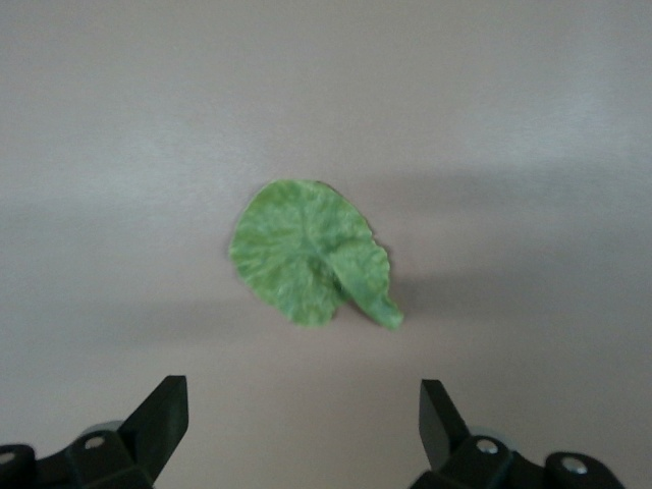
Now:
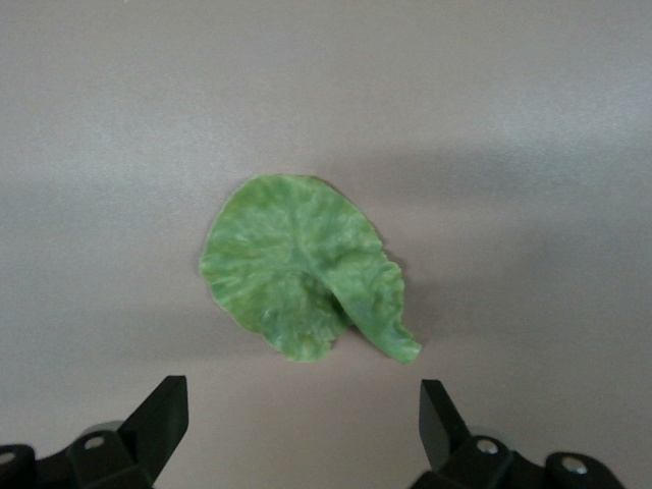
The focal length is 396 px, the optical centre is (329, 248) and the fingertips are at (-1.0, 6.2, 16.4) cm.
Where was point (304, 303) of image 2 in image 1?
[311, 281]
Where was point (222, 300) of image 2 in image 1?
[246, 278]
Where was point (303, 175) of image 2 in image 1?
[310, 180]
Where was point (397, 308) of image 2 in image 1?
[384, 284]
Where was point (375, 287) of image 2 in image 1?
[367, 267]
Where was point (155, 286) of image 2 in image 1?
[192, 268]
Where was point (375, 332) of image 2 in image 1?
[367, 303]
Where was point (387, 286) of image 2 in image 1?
[376, 266]
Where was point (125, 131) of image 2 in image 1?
[172, 146]
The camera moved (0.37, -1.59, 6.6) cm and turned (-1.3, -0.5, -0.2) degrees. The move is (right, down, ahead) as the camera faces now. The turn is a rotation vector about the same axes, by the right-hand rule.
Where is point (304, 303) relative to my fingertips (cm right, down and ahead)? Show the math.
In image 1: (311, 281)
Lens distortion: small
Corrected for the turn = (311, 281) rotated by (1.3, 0.5, 0.2) degrees = (314, 272)
Disparity in y = 272 − 303 = -31 px
Pixels from centre = 272 − 248 = 24 px
Depth = (focal length × move down − pixels from centre × move ahead) ÷ disparity = (396 × (-1.59) − 24 × 6.6) ÷ (-31) = (-629.64 − 158.4) ÷ (-31) = -788.04 ÷ (-31) = 25.4 cm
Right of the camera = (x − centre x) × depth ÷ focal length = (304 − 329) × 25.4 ÷ 396 = -1.6 cm
Down from the camera = (y − centre y) × depth ÷ focal length = (303 − 248) × 25.4 ÷ 396 = 3.5 cm
From the fingertips = (right, down, depth) − fingertips = (-1.6, 3.5, 25.4) − (-1.0, 6.2, 16.4) = (-0.6, -2.7, 9.0) cm
Between the fingers? no
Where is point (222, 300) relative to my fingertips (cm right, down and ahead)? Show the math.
In image 1: (246, 278)
Lens distortion: small
Corrected for the turn = (246, 278) rotated by (1.3, 0.5, 0.2) degrees = (250, 269)
Disparity in y = 269 − 300 = -31 px
Pixels from centre = 269 − 248 = 21 px
Depth = (focal length × move down − pixels from centre × move ahead) ÷ disparity = (396 × (-1.59) − 21 × 6.6) ÷ (-31) = (-629.64 − 138.6) ÷ (-31) = -768.24 ÷ (-31) = 24.8 cm
Right of the camera = (x − centre x) × depth ÷ focal length = (222 − 329) × 24.8 ÷ 396 = -6.7 cm
Down from the camera = (y − centre y) × depth ÷ focal length = (300 − 248) × 24.8 ÷ 396 = 3.3 cm
From the fingertips = (right, down, depth) − fingertips = (-6.7, 3.3, 24.8) − (-1.0, 6.2, 16.4) = (-5.7, -2.9, 8.4) cm
Between the fingers? no
